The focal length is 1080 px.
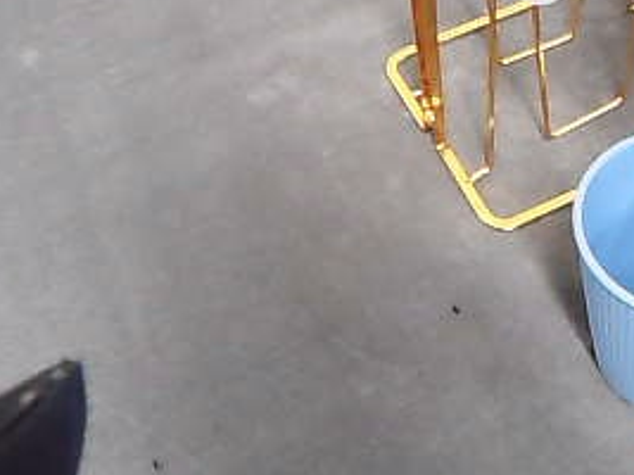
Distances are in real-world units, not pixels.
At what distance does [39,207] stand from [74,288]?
2.18 inches

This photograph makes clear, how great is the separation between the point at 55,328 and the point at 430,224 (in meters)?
0.183

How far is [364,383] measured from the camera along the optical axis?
483 mm

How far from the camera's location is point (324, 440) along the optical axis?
18.57 inches

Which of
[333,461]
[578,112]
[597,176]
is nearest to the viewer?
[597,176]

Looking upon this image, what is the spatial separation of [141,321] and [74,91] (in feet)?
0.515

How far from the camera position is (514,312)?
49.0cm

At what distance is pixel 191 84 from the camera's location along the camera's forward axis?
1.952 ft

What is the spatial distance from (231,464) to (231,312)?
74mm

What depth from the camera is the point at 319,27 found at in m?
0.605

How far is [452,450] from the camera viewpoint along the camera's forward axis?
0.460m

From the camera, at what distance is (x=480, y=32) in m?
0.582

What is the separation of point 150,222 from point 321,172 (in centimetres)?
8.9

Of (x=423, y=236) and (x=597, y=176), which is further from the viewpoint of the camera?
(x=423, y=236)

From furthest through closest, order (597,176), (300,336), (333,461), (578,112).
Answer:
(578,112)
(300,336)
(333,461)
(597,176)

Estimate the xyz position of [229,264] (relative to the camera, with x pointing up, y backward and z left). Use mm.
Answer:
(-13, -528, 42)

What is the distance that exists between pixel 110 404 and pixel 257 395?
0.066 metres

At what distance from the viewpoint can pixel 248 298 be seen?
0.516m

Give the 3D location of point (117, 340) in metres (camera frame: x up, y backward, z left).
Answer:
(-0.047, -0.515, 0.092)

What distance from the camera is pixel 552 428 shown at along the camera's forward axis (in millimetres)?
458

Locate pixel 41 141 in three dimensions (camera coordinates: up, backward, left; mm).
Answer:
(52, -589, 146)

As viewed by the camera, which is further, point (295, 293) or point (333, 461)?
point (295, 293)

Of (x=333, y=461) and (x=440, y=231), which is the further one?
(x=440, y=231)
